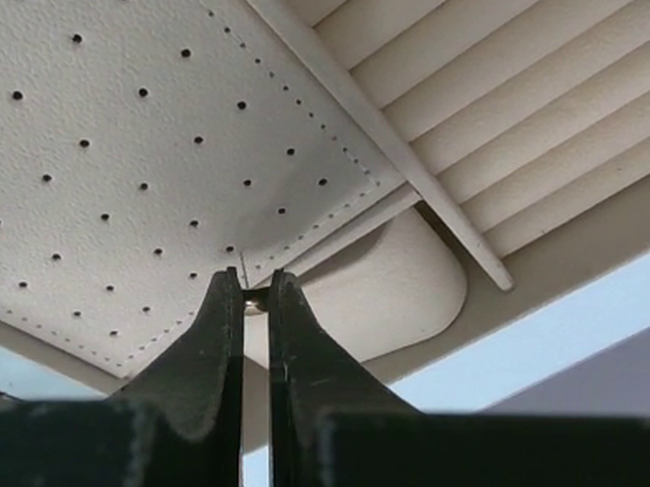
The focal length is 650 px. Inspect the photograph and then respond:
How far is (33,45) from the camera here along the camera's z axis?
4.29 inches

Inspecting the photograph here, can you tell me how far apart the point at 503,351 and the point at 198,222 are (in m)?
0.25

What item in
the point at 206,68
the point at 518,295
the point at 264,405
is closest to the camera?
the point at 264,405

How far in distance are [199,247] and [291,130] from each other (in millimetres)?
38

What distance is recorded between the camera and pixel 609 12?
136mm

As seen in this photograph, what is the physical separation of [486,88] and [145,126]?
7.4 cm

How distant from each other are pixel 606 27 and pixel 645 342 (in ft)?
1.01

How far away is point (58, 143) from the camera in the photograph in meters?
0.12

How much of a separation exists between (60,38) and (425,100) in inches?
3.04

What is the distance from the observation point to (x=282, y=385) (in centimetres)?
8.2

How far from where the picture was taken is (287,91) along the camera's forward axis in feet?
0.42

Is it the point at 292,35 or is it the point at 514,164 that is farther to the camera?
the point at 514,164

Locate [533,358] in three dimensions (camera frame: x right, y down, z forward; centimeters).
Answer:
(11.3, 6.3, 37.1)

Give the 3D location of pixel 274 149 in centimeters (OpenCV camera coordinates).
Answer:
(-1.1, -2.0, 13.8)

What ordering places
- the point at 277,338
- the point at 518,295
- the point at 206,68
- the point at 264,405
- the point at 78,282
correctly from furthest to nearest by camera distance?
the point at 518,295 > the point at 78,282 > the point at 206,68 > the point at 277,338 > the point at 264,405

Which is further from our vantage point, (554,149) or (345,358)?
(554,149)

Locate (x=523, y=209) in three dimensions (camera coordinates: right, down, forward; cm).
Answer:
(5.2, -0.9, 17.5)

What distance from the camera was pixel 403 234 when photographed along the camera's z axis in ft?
0.54

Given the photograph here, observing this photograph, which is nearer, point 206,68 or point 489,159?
point 206,68

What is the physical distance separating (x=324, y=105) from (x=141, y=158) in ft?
0.13

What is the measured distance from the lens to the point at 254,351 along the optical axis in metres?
0.09

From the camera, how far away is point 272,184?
5.70 inches

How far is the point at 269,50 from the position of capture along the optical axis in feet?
0.40
